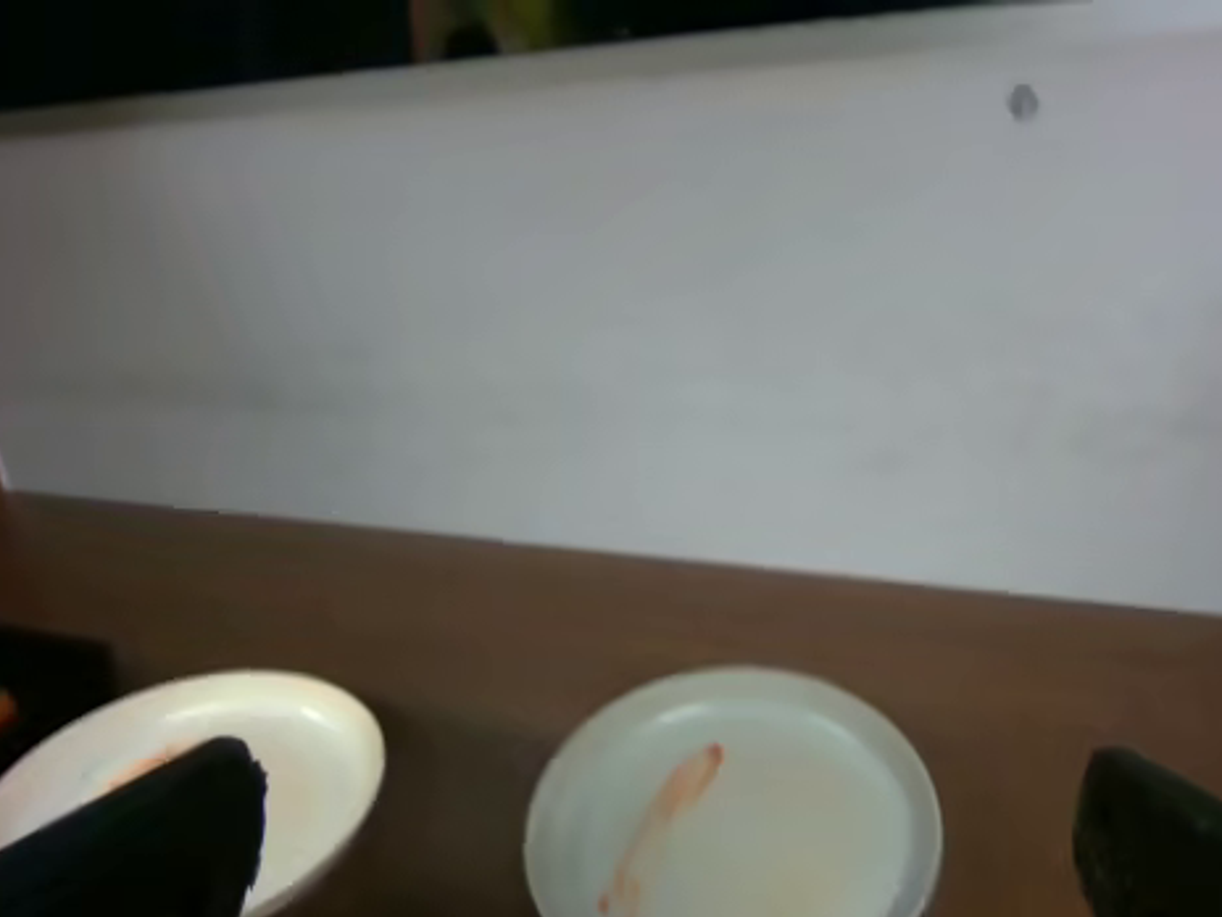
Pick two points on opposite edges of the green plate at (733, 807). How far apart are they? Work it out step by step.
Actual span ≈ 19.3 cm
Edges: (530, 807), (938, 807)
Span in pixels = 938 − 530 = 408 px
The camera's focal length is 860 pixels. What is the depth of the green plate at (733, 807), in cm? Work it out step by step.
Distance from the camera = focal length × actual span / span in pixels = 860 × 19.3 / 408 = 40.7 cm
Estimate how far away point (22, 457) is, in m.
0.944
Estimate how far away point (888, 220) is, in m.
0.557
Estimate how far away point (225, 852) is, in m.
0.088
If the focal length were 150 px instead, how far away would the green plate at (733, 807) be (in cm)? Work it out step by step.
Distance from the camera = focal length × actual span / span in pixels = 150 × 19.3 / 408 = 7.1 cm
